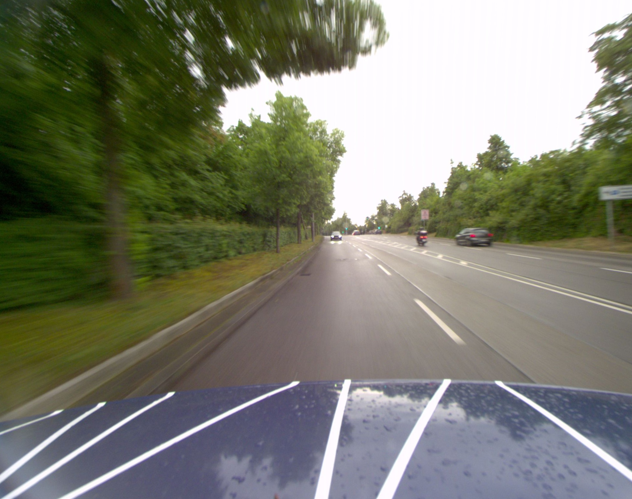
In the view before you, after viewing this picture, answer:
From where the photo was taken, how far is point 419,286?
27.8ft

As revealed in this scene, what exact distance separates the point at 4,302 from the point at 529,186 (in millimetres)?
26670

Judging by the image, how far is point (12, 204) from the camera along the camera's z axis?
8166mm

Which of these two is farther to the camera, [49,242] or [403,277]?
[403,277]

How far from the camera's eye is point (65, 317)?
461 cm

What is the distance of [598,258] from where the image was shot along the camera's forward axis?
487 inches

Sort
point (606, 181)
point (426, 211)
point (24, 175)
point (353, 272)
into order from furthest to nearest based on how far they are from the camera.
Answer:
point (426, 211) > point (606, 181) > point (353, 272) > point (24, 175)

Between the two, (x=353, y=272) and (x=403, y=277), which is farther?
(x=353, y=272)

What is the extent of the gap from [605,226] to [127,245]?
21.0 meters

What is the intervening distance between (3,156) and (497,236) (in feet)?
73.1

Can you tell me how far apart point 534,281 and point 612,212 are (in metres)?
11.3

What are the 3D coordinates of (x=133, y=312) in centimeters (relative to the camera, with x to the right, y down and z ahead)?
(-273, 94, 491)

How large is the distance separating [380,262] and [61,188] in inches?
461

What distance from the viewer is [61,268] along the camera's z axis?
14.4 ft

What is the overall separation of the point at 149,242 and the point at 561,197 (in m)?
23.8

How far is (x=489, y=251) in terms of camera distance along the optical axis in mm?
17181

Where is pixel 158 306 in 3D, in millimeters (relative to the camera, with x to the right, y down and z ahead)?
(-2671, 972, 5505)

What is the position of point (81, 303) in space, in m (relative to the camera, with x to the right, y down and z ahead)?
(-3.53, 0.81, 5.01)

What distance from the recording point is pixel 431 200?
53.2 metres

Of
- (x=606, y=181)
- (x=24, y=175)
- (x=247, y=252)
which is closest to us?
(x=24, y=175)

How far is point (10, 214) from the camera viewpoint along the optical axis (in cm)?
784

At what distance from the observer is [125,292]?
4973mm

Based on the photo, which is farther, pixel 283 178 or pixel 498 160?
pixel 498 160
